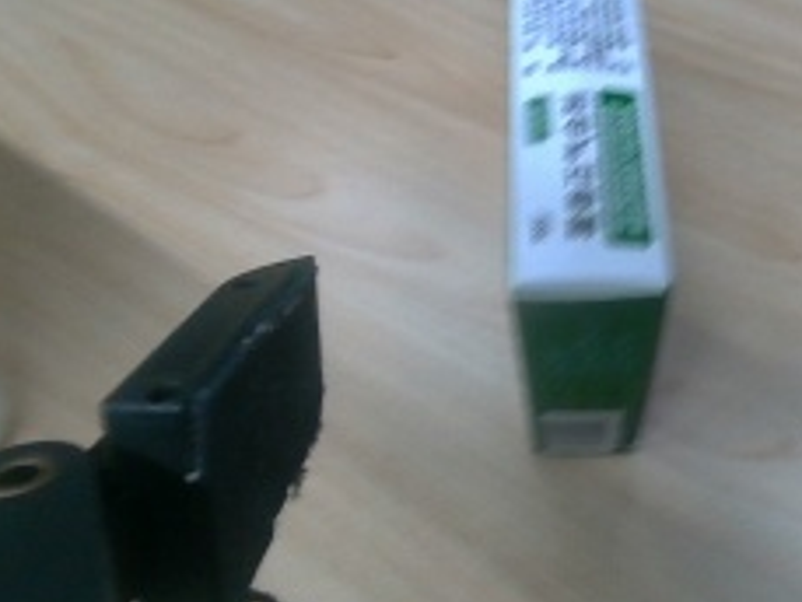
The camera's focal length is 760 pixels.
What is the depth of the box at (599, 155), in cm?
14.0
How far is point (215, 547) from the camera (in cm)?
6.9
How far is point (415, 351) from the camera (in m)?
0.226
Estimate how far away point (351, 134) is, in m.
0.269
